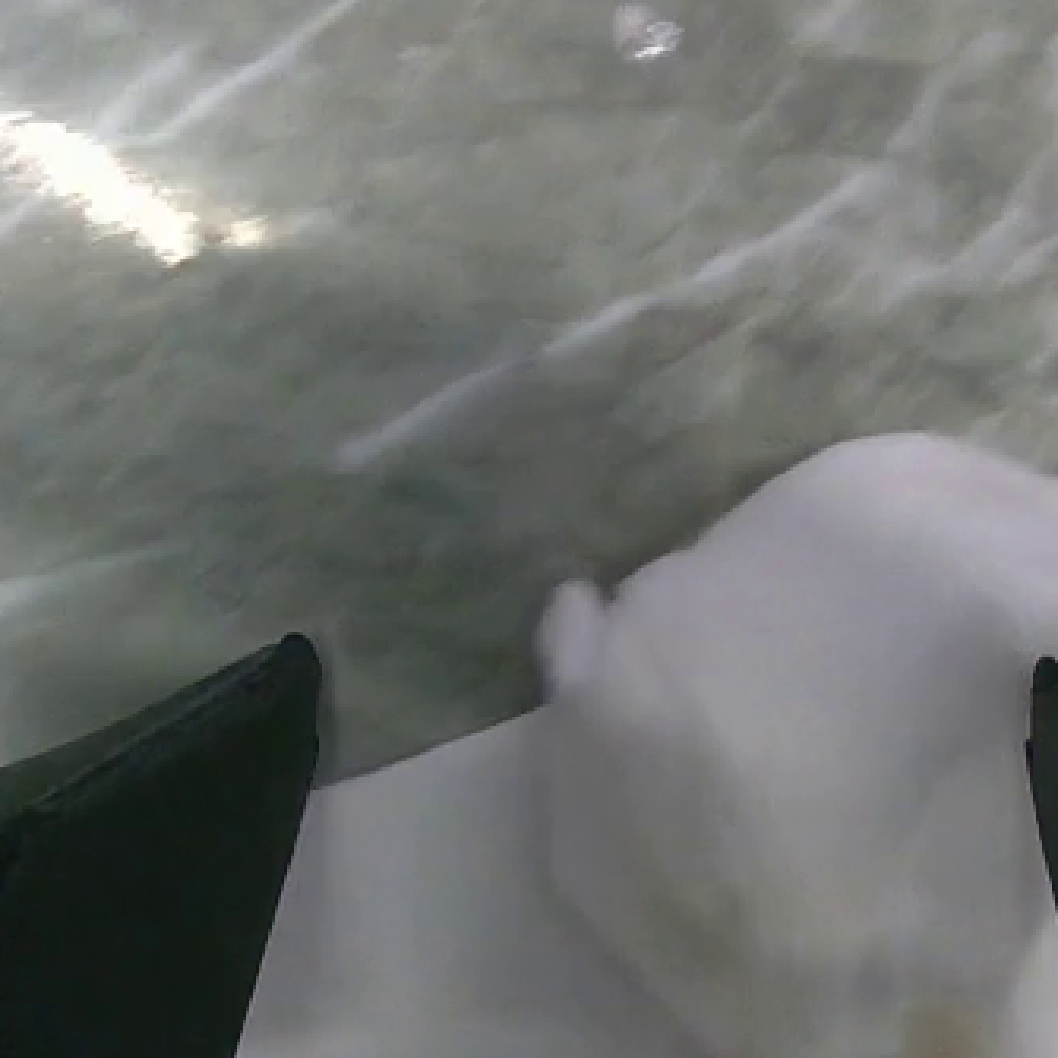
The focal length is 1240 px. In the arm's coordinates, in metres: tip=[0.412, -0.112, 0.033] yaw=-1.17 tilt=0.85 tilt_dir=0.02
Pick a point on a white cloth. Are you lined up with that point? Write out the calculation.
White cloth: pixel (762, 784)
Where the gripper would land if it went straight down: (628, 653)
Error right in the image: about 0.018 m
Error up in the image: about -0.019 m
Image right, in the arm's axes = (cos(yaw), sin(yaw)) = (cos(-1.17), sin(-1.17)) = (0.390, -0.921)
Image up, in the arm's axes = (-sin(yaw), cos(yaw)) = (0.921, 0.390)
Move = error right * image right + error up * image up = 0.018 * (0.390, -0.921) + (-0.019) * (0.921, 0.390) = (-0.010, -0.024) m
New position = tip + move = (0.412, -0.112) + (-0.010, -0.024) = (0.402, -0.136) m
Distance to move = sqrt((-0.010)^2 + (-0.024)^2) = 0.026 m
Lined up (within 0.02 m)? 0.026 >= 0.02, so no
